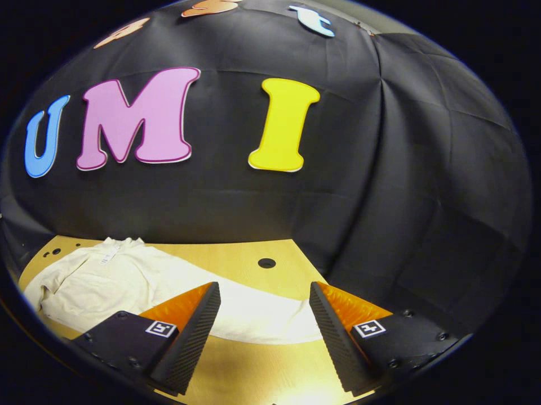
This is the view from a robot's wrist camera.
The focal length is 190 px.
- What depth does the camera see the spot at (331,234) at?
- 26.3in
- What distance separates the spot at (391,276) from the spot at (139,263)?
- 34.1in
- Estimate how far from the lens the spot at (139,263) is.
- 15.3in
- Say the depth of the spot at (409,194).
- 19.2in
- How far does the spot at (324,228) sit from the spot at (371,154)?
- 14.1in
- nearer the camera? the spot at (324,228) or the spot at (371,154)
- the spot at (371,154)
